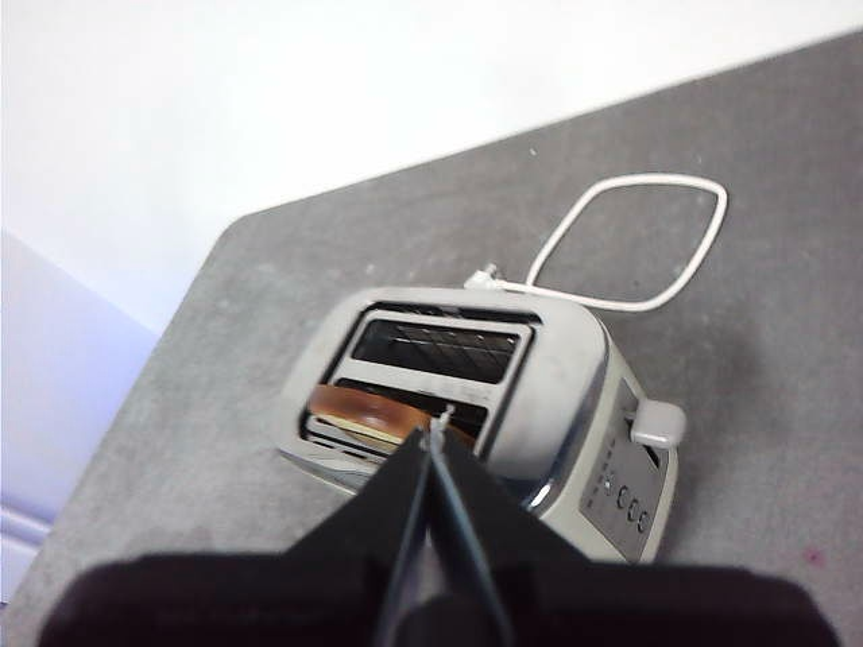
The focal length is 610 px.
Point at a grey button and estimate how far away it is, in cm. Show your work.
Position in the image: (657, 425)
Opposite edges: (654, 446), (665, 401)
Size in pixels = sqrt((665 - 654)^2 + (446 - 401)^2) = 46 px
Physical size ≈ 2.6 cm
Distance from the camera = focal length * physical size / size in pixels = 610 * 2.6 / 46 = 34.5 cm
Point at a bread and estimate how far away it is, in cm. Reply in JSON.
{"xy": [363, 410], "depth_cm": 36.9}
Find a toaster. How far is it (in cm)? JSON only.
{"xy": [567, 391], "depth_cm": 33.3}
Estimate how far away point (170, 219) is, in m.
1.195
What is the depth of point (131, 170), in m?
1.096
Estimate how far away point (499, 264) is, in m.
0.686
